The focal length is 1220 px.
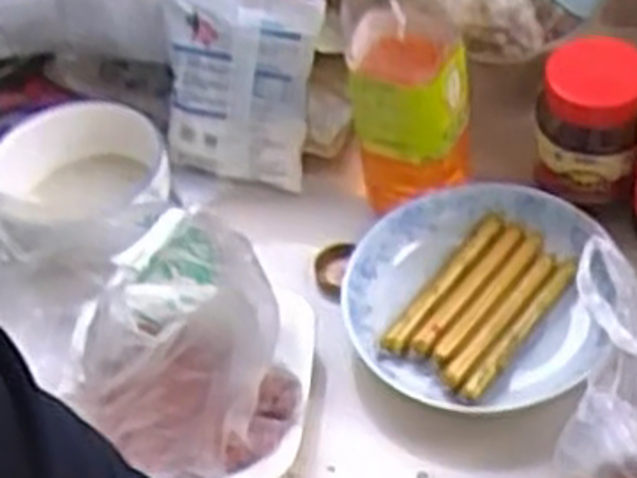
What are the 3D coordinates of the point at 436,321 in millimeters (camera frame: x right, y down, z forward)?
(79, 56, 816)

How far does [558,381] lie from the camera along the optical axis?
0.76m

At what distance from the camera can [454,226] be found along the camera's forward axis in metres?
0.87

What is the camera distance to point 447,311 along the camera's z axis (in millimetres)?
820

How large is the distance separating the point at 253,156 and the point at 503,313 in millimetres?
240

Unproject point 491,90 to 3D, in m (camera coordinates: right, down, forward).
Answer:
(0.137, -0.118, 0.966)

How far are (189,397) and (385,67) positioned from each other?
25.8 centimetres

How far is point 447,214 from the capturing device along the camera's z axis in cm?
87.5

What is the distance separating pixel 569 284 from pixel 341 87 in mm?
265

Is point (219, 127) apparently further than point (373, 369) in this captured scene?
Yes

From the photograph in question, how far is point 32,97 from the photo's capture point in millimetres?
1052

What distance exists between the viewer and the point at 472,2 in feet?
2.67

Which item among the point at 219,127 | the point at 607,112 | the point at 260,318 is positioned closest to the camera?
the point at 260,318

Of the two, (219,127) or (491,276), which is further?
(219,127)

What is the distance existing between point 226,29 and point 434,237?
214 mm

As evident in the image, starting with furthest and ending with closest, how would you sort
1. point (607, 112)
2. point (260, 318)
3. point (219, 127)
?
point (219, 127) > point (607, 112) > point (260, 318)

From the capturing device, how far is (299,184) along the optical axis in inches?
36.95

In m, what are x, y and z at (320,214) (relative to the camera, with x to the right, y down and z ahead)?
(0.002, -0.019, 0.929)

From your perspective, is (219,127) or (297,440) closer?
(297,440)

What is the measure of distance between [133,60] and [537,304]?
0.39 meters

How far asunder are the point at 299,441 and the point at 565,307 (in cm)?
20.2

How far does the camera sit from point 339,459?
784mm

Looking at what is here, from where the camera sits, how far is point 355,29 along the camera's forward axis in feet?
2.77
